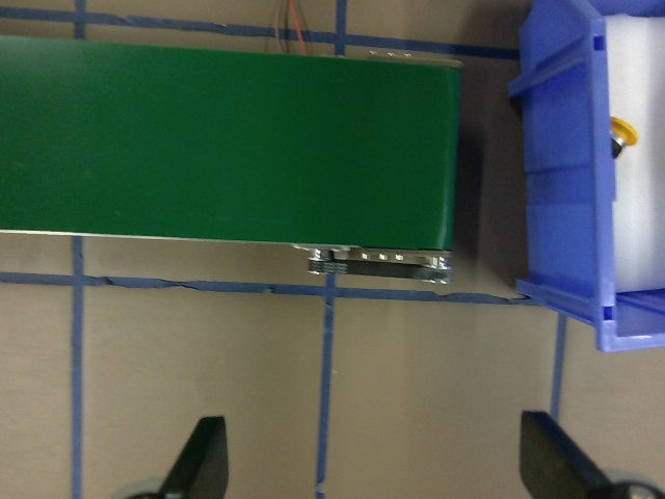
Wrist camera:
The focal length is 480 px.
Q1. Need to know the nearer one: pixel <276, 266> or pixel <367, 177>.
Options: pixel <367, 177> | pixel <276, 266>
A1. pixel <367, 177>

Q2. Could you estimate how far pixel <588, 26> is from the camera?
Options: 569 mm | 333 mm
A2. 333 mm

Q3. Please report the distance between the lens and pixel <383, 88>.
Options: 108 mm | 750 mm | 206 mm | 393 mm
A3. 393 mm

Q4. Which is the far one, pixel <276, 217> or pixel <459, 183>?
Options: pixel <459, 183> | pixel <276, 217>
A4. pixel <459, 183>

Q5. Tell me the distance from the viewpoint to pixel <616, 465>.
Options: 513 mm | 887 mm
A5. 513 mm

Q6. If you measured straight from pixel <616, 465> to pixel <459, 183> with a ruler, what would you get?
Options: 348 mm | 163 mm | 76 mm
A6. 348 mm

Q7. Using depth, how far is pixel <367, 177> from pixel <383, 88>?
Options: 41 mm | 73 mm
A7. 73 mm

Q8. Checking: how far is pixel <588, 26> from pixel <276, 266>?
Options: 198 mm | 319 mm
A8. 319 mm

